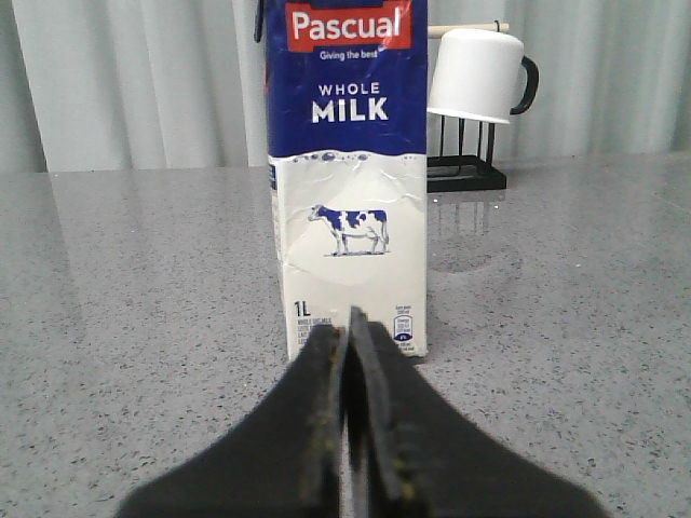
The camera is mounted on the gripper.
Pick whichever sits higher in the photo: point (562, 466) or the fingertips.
the fingertips
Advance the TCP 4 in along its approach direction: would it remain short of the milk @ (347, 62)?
yes
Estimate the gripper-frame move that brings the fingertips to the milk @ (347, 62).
right 0.1 in, up 2.4 in and forward 6.1 in
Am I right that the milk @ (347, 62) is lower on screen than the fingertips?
no
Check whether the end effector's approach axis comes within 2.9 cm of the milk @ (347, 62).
no
